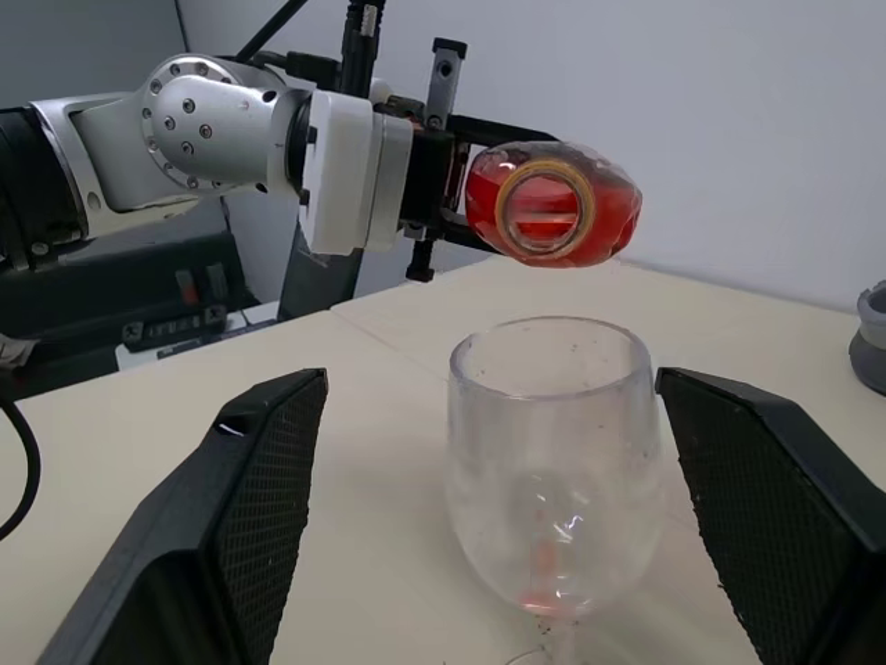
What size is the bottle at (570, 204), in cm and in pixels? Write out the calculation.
Actual span ≈ 6.1 cm
Opposite edges: (467, 204), (640, 204)
Span in the image = 640 - 467 = 173 px
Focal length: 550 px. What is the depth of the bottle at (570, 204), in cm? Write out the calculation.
Depth = focal length × actual span / span in the image = 550 × 6.1 / 173 = 19.4 cm
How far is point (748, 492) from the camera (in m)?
0.07
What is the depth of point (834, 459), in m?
0.07
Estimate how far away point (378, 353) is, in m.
0.62
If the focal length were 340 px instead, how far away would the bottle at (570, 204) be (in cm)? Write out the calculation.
Depth = focal length × actual span / span in the image = 340 × 6.1 / 173 = 12.0 cm
